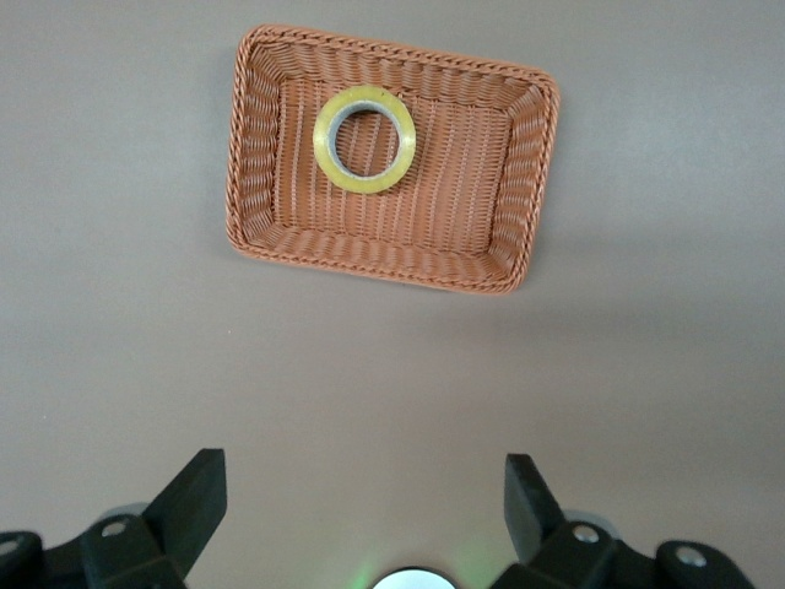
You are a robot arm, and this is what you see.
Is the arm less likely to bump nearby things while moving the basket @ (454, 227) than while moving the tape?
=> No.
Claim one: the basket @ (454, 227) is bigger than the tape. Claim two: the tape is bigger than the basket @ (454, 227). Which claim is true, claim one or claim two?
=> Claim one.
